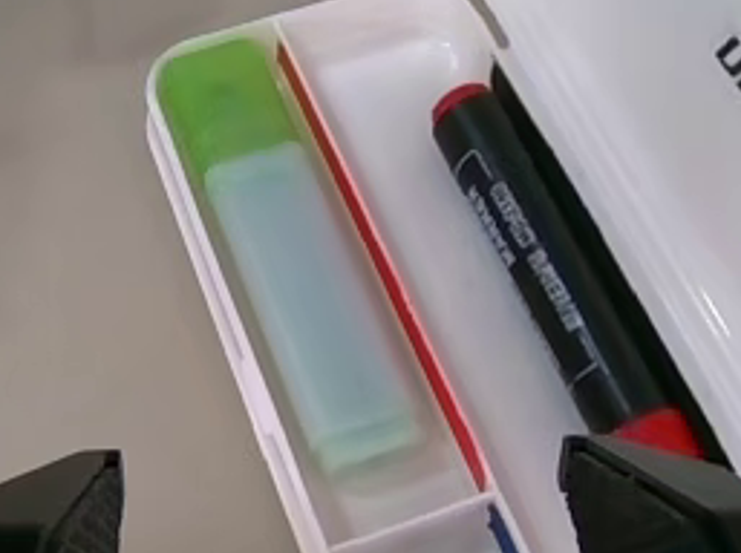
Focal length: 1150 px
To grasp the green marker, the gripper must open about 2.7 cm.
